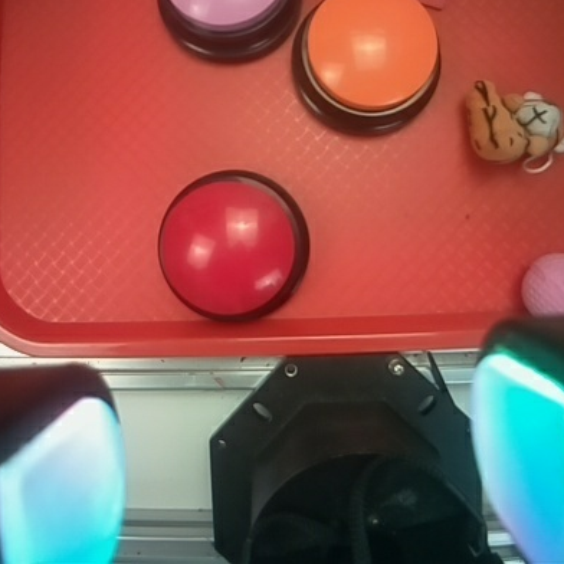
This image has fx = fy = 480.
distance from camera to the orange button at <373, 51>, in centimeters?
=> 25.6 cm
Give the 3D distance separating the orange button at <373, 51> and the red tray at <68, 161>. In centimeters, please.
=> 19.1 cm
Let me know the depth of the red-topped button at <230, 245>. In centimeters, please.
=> 24.9 cm
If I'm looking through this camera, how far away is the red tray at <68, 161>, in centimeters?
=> 28.3 cm
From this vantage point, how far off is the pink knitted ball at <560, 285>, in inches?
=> 9.9 in
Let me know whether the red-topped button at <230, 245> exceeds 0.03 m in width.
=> yep
